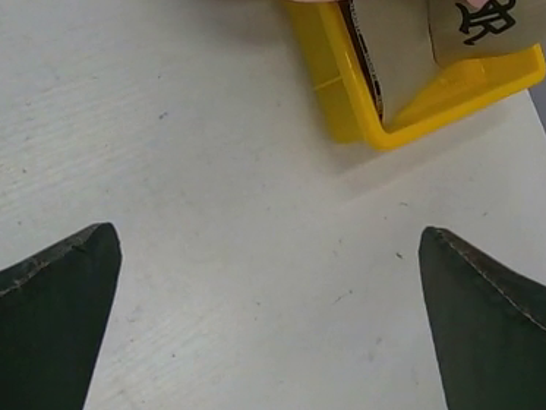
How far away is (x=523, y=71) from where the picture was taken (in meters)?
0.538

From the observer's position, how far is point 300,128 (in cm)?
45.4

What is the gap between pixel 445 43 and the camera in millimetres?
444

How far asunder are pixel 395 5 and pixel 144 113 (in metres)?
0.192

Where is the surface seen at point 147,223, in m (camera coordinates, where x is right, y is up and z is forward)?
(-0.082, -0.012, 0.380)

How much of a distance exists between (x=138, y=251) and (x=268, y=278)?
100 mm

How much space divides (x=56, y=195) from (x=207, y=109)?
0.398ft

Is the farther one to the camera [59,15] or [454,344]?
[59,15]

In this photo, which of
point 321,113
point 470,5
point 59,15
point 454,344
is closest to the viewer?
point 454,344

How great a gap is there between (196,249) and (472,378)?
0.997ft

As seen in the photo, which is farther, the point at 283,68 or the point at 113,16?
the point at 283,68

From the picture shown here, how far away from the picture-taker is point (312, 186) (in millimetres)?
455

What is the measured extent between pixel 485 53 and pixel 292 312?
0.266 meters

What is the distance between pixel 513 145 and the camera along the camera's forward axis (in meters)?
0.599

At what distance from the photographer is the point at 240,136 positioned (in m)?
0.425

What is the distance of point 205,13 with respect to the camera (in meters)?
0.418

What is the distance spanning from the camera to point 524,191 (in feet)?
1.972

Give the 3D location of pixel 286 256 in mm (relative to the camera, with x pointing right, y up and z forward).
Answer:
(10, -39, 435)

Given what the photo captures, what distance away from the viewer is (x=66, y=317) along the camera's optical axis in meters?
0.119

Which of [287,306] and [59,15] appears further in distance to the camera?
[287,306]

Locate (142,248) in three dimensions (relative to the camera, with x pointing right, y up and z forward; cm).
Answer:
(-8.4, -2.8, 37.8)

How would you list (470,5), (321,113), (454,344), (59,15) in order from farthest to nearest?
(321,113)
(470,5)
(59,15)
(454,344)

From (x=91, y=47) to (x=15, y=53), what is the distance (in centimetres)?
4.7
